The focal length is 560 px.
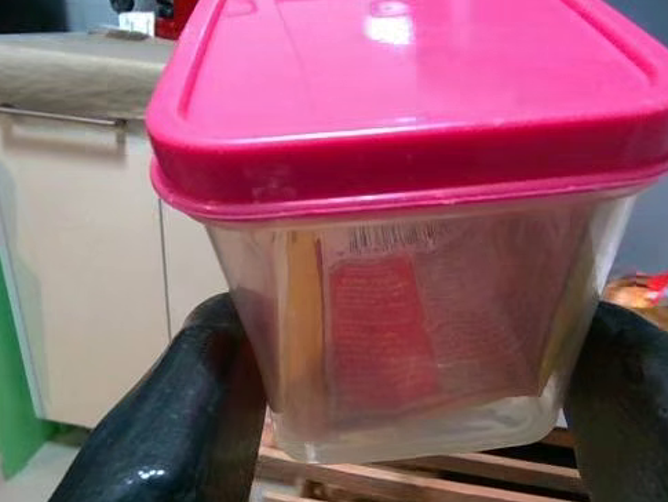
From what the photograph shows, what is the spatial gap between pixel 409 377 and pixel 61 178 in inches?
37.62

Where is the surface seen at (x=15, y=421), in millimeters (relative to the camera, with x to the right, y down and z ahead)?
(-602, 323, 1098)

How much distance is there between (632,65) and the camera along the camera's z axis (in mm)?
65

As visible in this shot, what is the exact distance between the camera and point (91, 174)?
2.983 feet

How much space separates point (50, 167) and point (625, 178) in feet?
3.261

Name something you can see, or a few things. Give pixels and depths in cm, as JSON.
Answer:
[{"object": "pink-lidded container", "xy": [413, 182], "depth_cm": 5.9}]

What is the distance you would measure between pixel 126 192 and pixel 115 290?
18.4 centimetres

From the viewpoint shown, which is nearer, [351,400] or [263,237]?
[263,237]

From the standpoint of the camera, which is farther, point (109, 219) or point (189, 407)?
point (109, 219)

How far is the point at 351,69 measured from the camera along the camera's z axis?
7.2 cm

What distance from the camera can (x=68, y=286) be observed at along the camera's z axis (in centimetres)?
100.4

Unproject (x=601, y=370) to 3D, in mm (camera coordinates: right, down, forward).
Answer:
(40, 18, 80)

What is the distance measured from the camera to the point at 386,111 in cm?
6.0

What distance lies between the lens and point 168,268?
947 millimetres

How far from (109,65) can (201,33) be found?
821 mm

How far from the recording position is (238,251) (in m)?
0.068

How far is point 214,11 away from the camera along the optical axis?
3.65 inches

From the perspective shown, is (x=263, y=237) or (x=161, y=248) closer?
(x=263, y=237)
